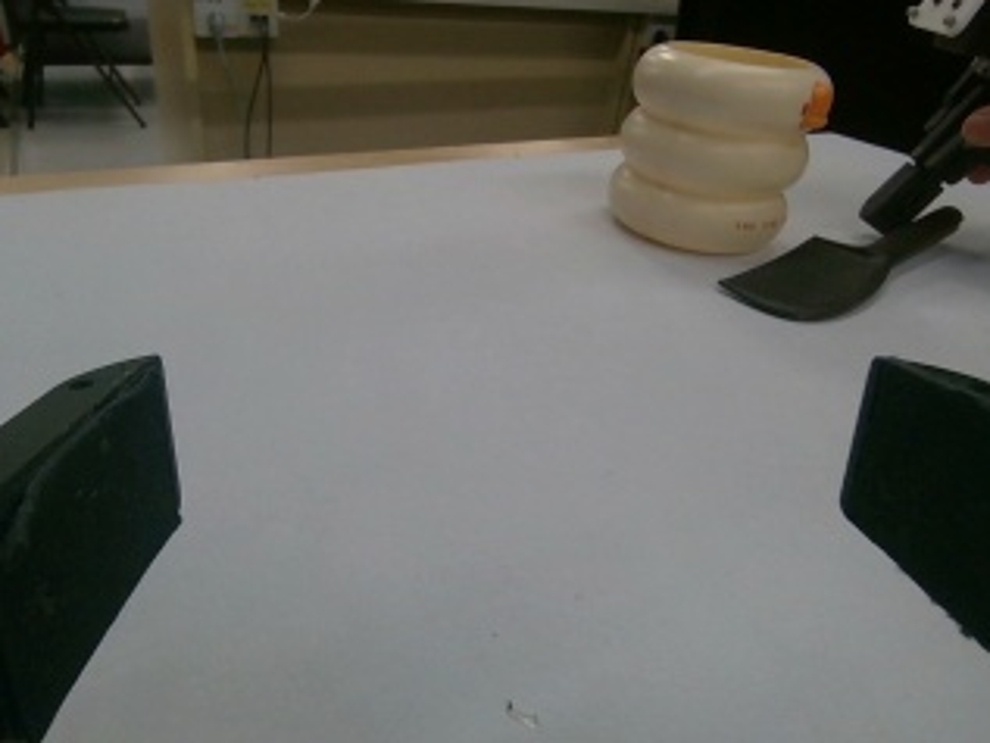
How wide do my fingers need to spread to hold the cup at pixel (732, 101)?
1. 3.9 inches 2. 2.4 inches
1
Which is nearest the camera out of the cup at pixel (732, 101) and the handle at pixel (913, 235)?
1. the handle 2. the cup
2
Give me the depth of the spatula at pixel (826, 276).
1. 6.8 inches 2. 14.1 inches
2
